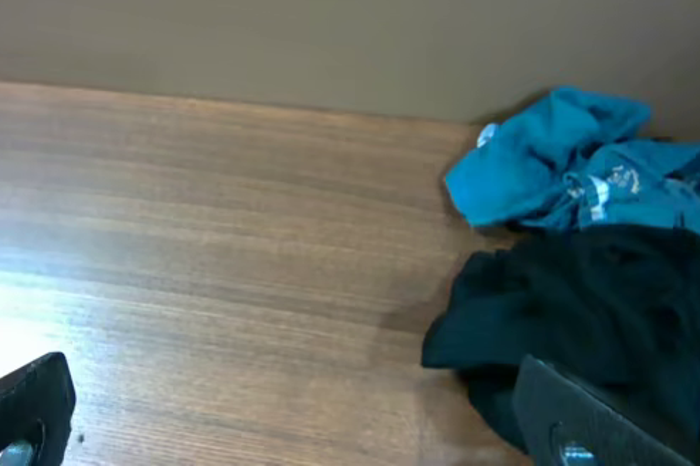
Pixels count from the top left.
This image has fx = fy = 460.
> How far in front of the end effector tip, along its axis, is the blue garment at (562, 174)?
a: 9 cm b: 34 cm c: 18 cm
b: 34 cm
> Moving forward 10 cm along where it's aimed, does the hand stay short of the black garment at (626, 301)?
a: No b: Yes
b: Yes
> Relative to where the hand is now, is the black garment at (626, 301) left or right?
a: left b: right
b: right
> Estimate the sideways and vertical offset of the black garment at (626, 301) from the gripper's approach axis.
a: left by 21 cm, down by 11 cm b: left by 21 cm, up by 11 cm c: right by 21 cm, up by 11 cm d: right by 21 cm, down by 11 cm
d: right by 21 cm, down by 11 cm
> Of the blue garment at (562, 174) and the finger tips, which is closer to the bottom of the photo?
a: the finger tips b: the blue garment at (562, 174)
a: the finger tips
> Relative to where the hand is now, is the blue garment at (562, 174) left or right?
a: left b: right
b: right
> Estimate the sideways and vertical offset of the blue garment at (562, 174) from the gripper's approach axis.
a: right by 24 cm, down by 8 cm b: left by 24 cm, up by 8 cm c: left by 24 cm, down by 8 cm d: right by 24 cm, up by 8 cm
a: right by 24 cm, down by 8 cm
